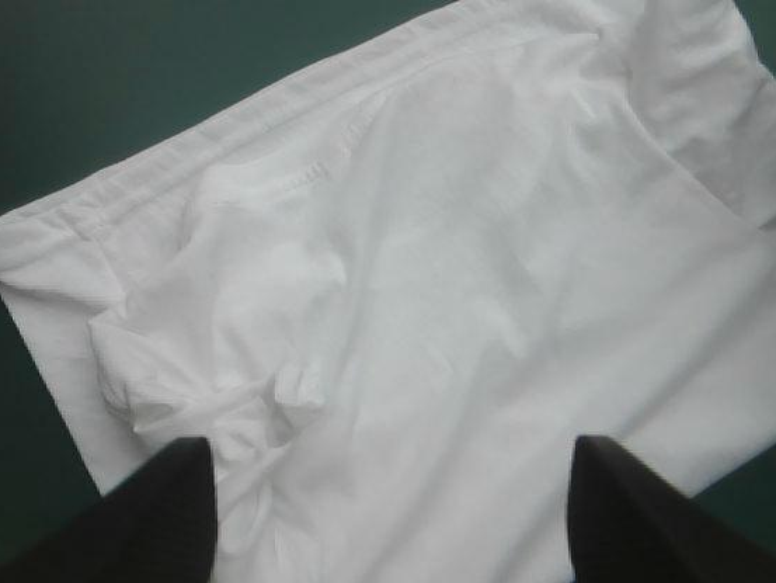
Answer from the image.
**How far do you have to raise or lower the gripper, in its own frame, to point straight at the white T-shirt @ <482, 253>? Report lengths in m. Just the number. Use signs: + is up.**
-0.040

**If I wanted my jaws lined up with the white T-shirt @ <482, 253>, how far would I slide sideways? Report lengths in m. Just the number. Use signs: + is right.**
0.051

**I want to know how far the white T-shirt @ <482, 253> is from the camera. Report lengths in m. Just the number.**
0.387

